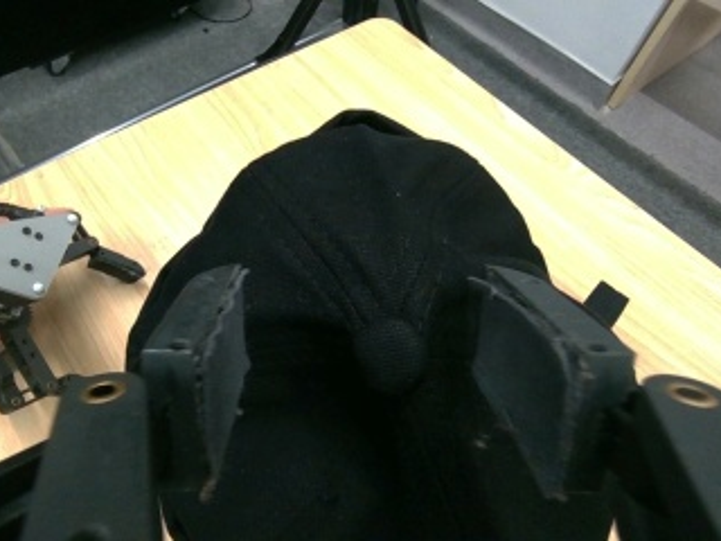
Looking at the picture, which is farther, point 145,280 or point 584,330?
point 145,280

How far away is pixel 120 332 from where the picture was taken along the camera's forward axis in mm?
367

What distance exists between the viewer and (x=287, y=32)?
1439mm

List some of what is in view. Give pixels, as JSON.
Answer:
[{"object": "cloth-covered button", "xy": [390, 350]}, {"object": "black cap", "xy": [372, 246]}]

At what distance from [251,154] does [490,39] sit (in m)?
1.360

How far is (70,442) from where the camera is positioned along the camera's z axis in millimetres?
56

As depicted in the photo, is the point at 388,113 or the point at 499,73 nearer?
the point at 388,113

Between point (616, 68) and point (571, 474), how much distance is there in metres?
1.552

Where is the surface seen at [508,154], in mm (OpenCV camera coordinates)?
(145, -115, 498)

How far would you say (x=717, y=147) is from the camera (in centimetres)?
138.4

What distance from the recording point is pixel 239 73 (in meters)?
1.436

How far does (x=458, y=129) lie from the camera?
0.510m

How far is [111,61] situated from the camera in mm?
1436

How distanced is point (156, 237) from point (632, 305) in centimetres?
40.4

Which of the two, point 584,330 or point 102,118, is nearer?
point 584,330

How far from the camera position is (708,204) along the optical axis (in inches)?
50.48

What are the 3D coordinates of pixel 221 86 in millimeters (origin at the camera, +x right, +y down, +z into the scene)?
(-151, -200, 519)

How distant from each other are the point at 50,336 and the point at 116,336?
0.052 metres
